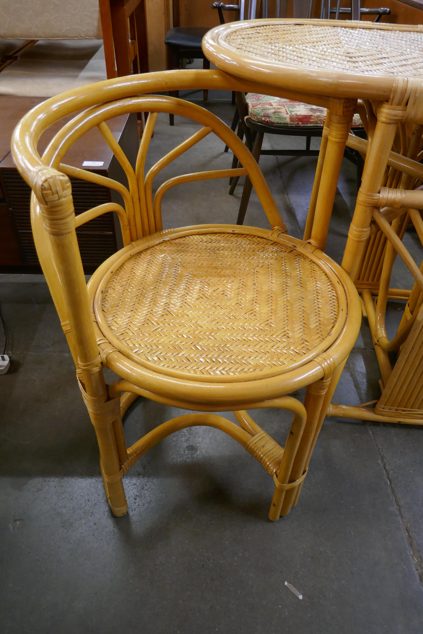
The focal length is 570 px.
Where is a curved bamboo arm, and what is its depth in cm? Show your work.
Position in the image: (126, 90)
Opposite edges: (14, 130), (326, 97)
Size in the image = √((326 - 14)² + (130 - 97)²) = 314 px
True size ≈ 49.9 cm
Distance = focal length × true size / size in the image = 570 × 49.9 / 314 = 90.6 cm
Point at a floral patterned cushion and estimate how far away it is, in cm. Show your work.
Position in the image: (287, 111)
Opposite edges: (248, 105), (362, 124)
Size in the image = √((362 - 248)² + (124 - 105)²) = 116 px
True size ≈ 33.6 cm
Distance = focal length × true size / size in the image = 570 × 33.6 / 116 = 165.1 cm
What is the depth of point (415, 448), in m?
1.27
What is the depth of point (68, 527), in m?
1.09
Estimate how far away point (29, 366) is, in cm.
142.8
